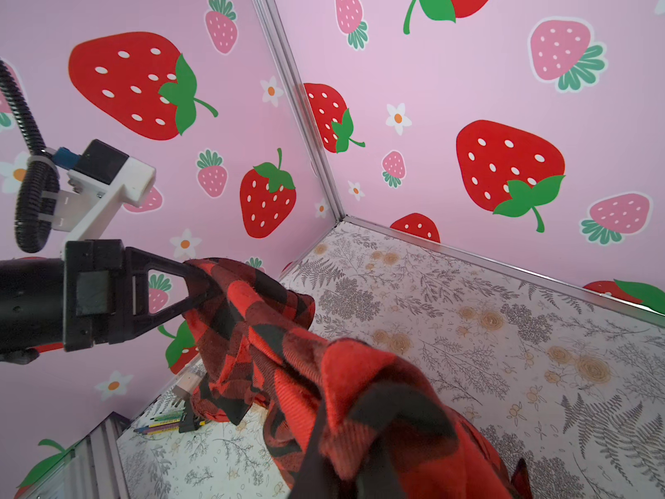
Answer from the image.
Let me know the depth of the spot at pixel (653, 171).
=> 33.9 cm from the camera.
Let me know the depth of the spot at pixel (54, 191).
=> 19.1 cm from the camera.
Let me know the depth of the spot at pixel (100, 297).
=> 18.9 cm from the camera.
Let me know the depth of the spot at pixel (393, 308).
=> 58.6 cm from the camera.
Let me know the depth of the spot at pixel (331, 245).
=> 80.5 cm from the camera.
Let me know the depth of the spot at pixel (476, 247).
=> 61.8 cm from the camera.
